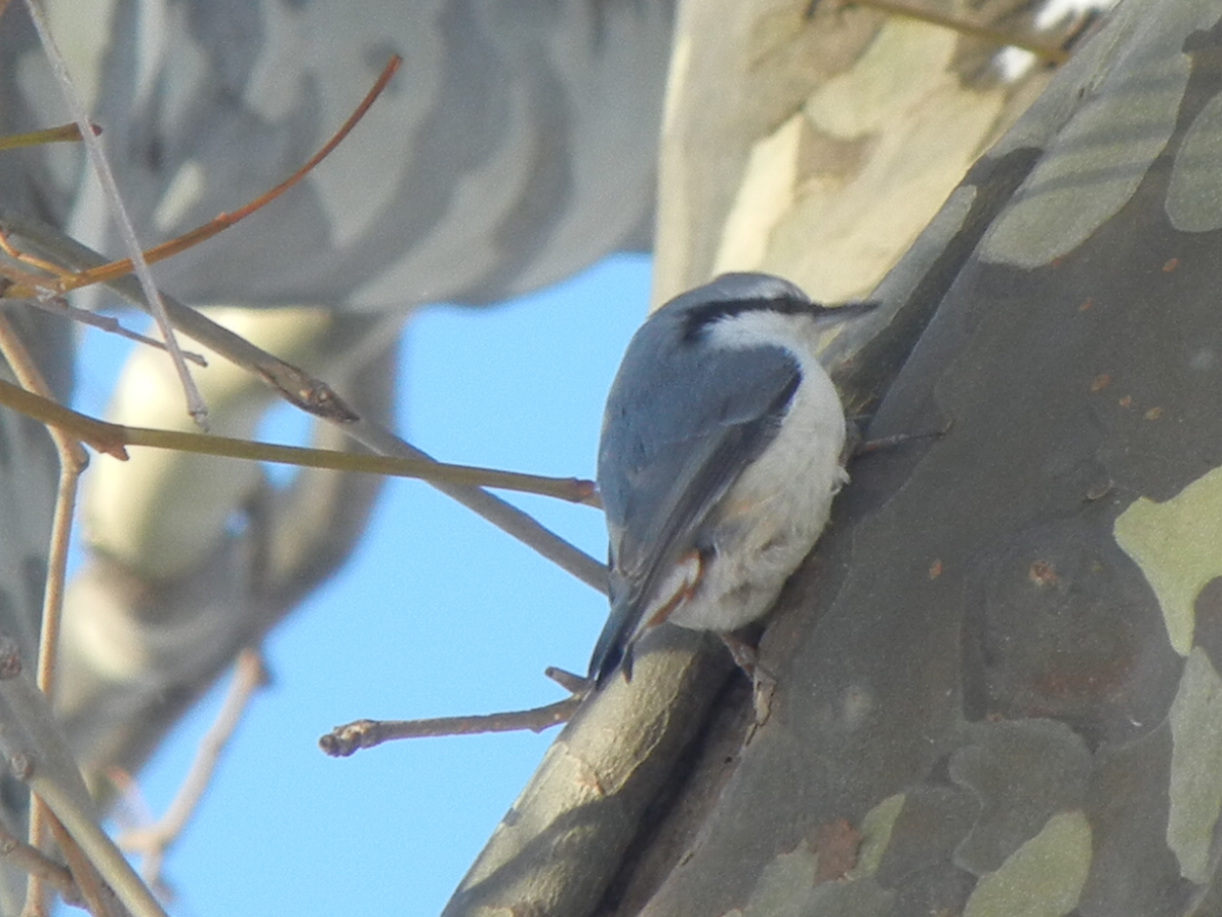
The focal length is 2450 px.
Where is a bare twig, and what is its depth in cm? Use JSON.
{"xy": [241, 212], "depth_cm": 60.5}
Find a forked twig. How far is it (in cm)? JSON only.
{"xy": [445, 726], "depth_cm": 60.8}
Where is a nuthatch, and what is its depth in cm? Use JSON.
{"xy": [715, 458], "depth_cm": 70.8}
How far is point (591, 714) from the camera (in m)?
0.660
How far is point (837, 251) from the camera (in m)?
0.929
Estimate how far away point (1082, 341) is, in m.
0.601
